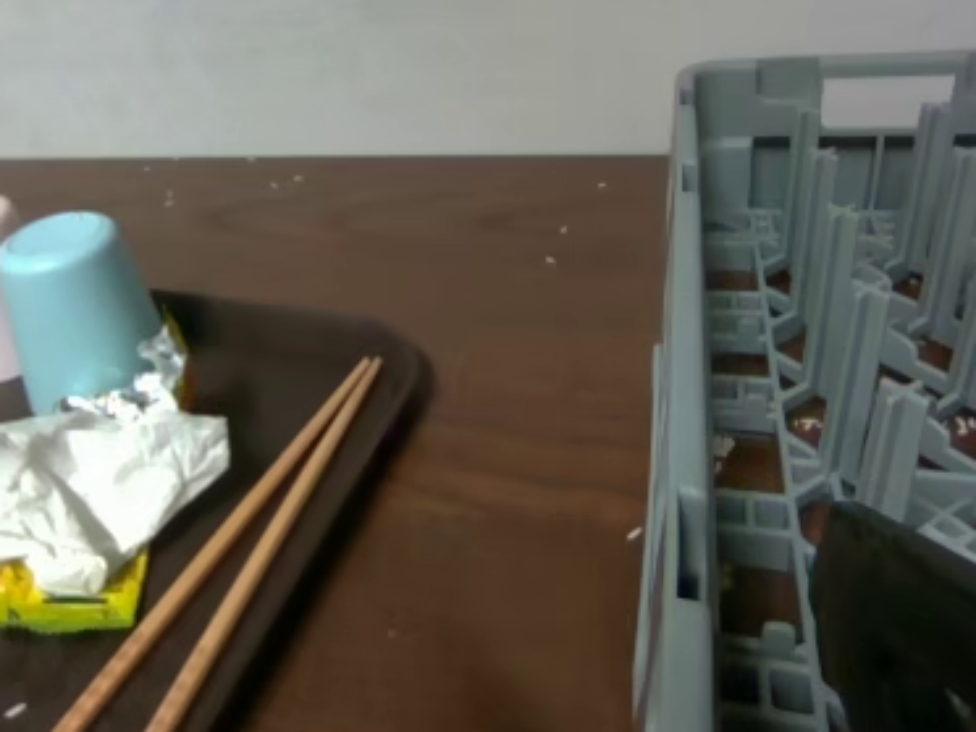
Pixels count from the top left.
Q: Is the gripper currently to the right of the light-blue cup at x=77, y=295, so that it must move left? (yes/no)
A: Yes
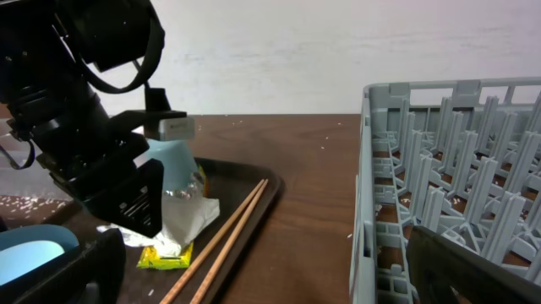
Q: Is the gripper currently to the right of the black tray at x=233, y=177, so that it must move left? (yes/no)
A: Yes
